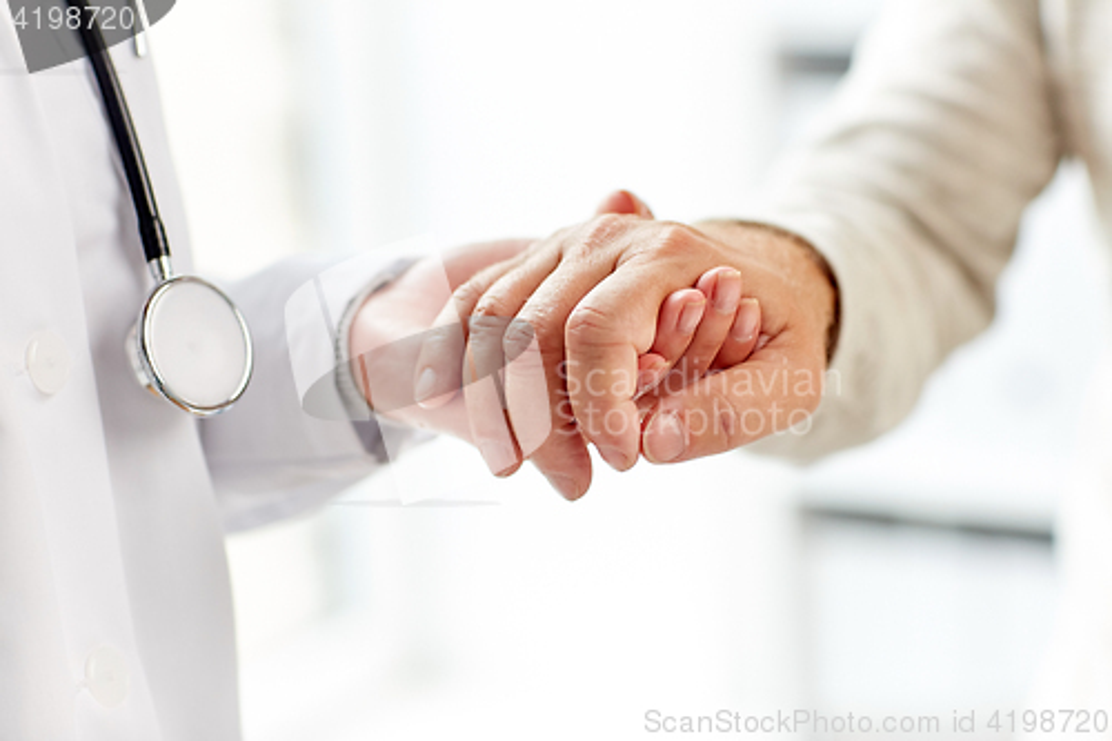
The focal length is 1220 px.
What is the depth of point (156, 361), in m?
0.379
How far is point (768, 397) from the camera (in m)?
0.377
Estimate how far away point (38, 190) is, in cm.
37.2
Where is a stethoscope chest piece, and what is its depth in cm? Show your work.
Pixel: (192, 346)
Edge pixels: (163, 281), (221, 410)
Apparent size = sqrt((221 - 163)^2 + (410 - 281)^2) = 141 px
Real size ≈ 4.5 cm
Depth = focal length * real size / apparent size = 1220 * 4.5 / 141 = 38.9 cm
